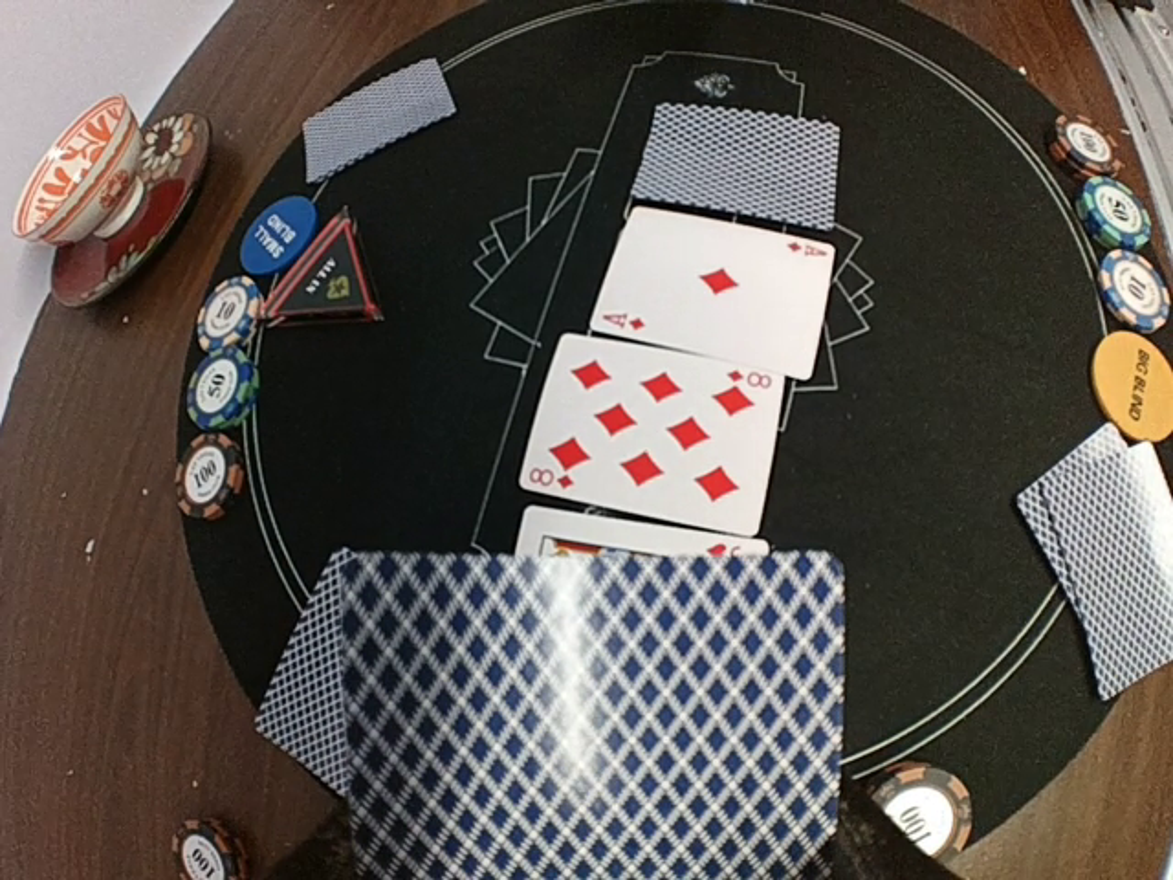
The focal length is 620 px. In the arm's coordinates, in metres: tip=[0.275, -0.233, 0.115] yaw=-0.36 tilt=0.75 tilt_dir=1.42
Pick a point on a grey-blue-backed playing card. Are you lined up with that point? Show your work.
Grey-blue-backed playing card: at (576, 715)
Going straight down, the gripper lands at: (609, 778)
Offset right in the picture ≈ 0.002 m
Offset up in the picture ≈ 0.014 m
Picture right, in the arm's axes = (cos(yaw), sin(yaw)) = (cos(-0.36), sin(-0.36)) = (0.936, -0.352)
Picture up, in the arm's axes = (-sin(yaw), cos(yaw)) = (0.352, 0.936)
Move = offset right × picture right + offset up × picture up = 0.002 × (0.936, -0.352) + 0.014 × (0.352, 0.936) = (0.007, 0.012) m
Goal = tip + move = (0.275, -0.233) + (0.007, 0.012) = (0.282, -0.221) m
Distance to move = √(0.007² + 0.012²) = 0.014 m
Lined up (within 0.02 m)? 0.014 < 0.02, so yes
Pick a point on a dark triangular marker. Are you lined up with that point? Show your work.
Dark triangular marker: at (323, 288)
Going straight down, the gripper lands at: (609, 778)
Offset right in the picture ≈ -0.149 m
Offset up in the picture ≈ 0.172 m
Picture right, in the arm's axes = (cos(yaw), sin(yaw)) = (cos(-0.36), sin(-0.36)) = (0.936, -0.352)
Picture up, in the arm's axes = (-sin(yaw), cos(yaw)) = (0.352, 0.936)
Move = offset right × picture right + offset up × picture up = -0.149 × (0.936, -0.352) + 0.172 × (0.352, 0.936) = (-0.079, 0.213) m
Goal = tip + move = (0.275, -0.233) + (-0.079, 0.213) = (0.196, -0.020) m
Distance to move = √((-0.079)² + 0.213²) = 0.227 m
Lined up (within 0.02 m)? 0.227 ≥ 0.02, so no
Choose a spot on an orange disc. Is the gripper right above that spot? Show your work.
Orange disc: at (1129, 367)
Going straight down, the gripper lands at: (609, 778)
Offset right in the picture ≈ 0.198 m
Offset up in the picture ≈ 0.116 m
Picture right, in the arm's axes = (cos(yaw), sin(yaw)) = (cos(-0.36), sin(-0.36)) = (0.936, -0.352)
Picture up, in the arm's axes = (-sin(yaw), cos(yaw)) = (0.352, 0.936)
Move = offset right × picture right + offset up × picture up = 0.198 × (0.936, -0.352) + 0.116 × (0.352, 0.936) = (0.226, 0.039) m
Goal = tip + move = (0.275, -0.233) + (0.226, 0.039) = (0.501, -0.194) m
Distance to move = √(0.226² + 0.039²) = 0.229 m
Lined up (within 0.02 m)? 0.229 ≥ 0.02, so no
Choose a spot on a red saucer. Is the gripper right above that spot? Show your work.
Red saucer: at (92, 266)
Going straight down, the gripper lands at: (609, 778)
Offset right in the picture ≈ -0.369 m
Offset up in the picture ≈ 0.234 m
Picture right, in the arm's axes = (cos(yaw), sin(yaw)) = (cos(-0.36), sin(-0.36)) = (0.936, -0.352)
Picture up, in the arm's axes = (-sin(yaw), cos(yaw)) = (0.352, 0.936)
Move = offset right × picture right + offset up × picture up = -0.369 × (0.936, -0.352) + 0.234 × (0.352, 0.936) = (-0.263, 0.349) m
Goal = tip + move = (0.275, -0.233) + (-0.263, 0.349) = (0.012, 0.116) m
Distance to move = √((-0.263)² + 0.349²) = 0.437 m
Lined up (within 0.02 m)? 0.437 ≥ 0.02, so no
